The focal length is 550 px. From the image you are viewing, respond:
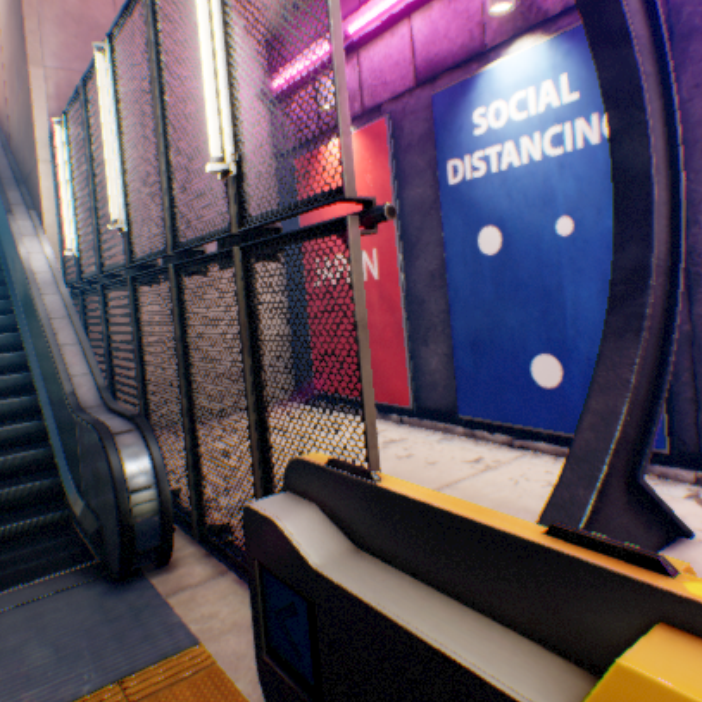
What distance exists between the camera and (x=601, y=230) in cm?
564

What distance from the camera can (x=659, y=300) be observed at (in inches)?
166

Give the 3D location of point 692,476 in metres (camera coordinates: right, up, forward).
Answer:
(3.15, -1.13, 5.37)

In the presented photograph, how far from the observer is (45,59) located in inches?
319

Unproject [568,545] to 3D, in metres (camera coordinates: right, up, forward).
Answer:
(0.53, -0.47, 1.43)

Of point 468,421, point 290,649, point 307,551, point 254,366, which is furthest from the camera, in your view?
point 468,421

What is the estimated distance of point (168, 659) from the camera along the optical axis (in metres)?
3.37

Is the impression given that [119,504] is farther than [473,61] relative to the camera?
No

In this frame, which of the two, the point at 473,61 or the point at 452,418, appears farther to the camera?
the point at 452,418

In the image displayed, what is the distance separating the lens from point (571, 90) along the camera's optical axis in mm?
5630

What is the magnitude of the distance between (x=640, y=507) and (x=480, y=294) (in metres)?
3.45

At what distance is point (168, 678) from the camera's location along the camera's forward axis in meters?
3.22

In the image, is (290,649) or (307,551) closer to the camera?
(307,551)

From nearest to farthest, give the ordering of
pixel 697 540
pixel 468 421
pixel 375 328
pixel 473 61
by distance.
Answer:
1. pixel 697 540
2. pixel 473 61
3. pixel 468 421
4. pixel 375 328

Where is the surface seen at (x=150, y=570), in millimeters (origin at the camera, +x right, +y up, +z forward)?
(-1603, -1717, 4508)

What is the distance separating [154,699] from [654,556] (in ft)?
9.28

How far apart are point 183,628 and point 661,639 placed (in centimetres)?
325

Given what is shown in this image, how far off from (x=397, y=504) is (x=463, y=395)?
5.74 m

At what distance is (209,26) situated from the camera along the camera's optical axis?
3340mm

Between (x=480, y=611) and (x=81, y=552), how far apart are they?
4333 millimetres

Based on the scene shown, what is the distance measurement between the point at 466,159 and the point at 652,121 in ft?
9.48

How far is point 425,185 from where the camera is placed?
7.64 m

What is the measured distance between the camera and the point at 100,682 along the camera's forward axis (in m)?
3.23
